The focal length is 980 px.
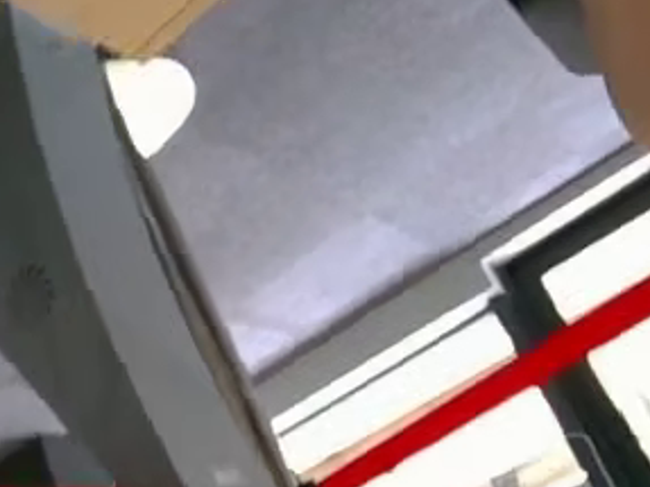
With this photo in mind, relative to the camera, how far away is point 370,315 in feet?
12.544

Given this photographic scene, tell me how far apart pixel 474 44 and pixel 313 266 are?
97.7 centimetres

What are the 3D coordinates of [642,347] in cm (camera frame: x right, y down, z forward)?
(110.1, 38.0, 365.1)

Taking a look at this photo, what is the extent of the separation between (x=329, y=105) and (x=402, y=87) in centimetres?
20.4

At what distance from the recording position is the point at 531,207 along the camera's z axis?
3.601 metres

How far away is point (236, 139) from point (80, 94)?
815 mm

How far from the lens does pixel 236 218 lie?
270.3 centimetres

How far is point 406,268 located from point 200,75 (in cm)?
166.3

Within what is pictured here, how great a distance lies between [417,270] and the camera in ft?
12.096

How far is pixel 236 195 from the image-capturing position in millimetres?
2588

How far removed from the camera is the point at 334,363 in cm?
384.9

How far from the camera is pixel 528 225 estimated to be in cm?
361.0

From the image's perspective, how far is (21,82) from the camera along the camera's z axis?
143.6 centimetres

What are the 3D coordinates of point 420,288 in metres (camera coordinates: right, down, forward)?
(0.340, 0.178, 3.770)

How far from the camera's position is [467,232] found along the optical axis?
11.706ft

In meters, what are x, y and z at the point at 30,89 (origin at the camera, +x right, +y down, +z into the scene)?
(-0.442, -0.231, 1.438)

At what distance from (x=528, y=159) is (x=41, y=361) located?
2234mm

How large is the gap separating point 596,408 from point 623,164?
2.786 feet
